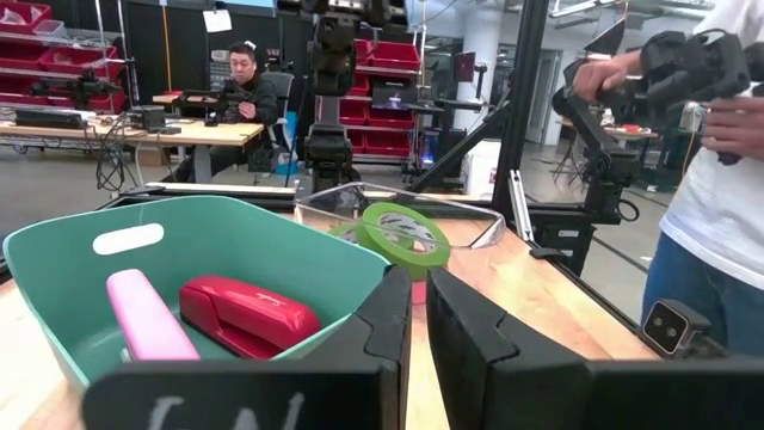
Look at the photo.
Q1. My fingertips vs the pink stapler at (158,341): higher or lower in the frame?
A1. higher

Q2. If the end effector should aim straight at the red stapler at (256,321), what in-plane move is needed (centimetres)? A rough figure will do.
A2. 12 cm to the left and 14 cm down

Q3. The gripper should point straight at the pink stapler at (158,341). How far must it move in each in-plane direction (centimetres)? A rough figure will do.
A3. 17 cm to the left and 11 cm down

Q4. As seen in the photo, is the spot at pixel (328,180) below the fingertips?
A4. no

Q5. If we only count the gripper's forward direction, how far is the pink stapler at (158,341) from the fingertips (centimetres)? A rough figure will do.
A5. ~12 cm

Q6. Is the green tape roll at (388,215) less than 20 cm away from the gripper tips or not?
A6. no

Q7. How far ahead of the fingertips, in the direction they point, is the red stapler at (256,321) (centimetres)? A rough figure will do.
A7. ~18 cm

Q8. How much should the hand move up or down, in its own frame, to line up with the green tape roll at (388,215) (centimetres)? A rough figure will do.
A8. 12 cm down

